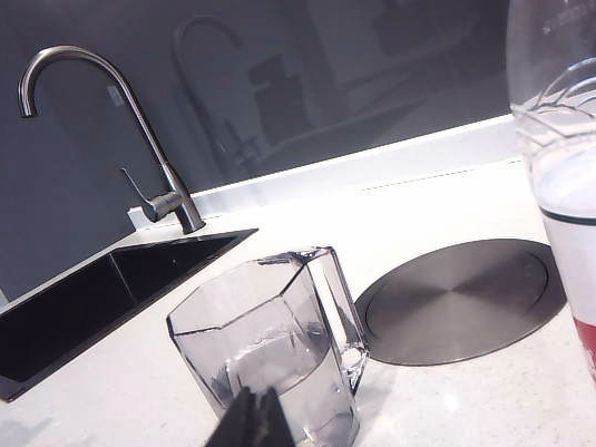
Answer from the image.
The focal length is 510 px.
nearer item, the spot at pixel column 396, row 302 vs the spot at pixel column 343, row 217: The spot at pixel column 396, row 302.
spatial distance the spot at pixel column 424, row 379 to the spot at pixel column 343, row 217: 0.39 m.
more distant of the spot at pixel column 442, row 285 / the spot at pixel column 468, row 366: The spot at pixel column 442, row 285.
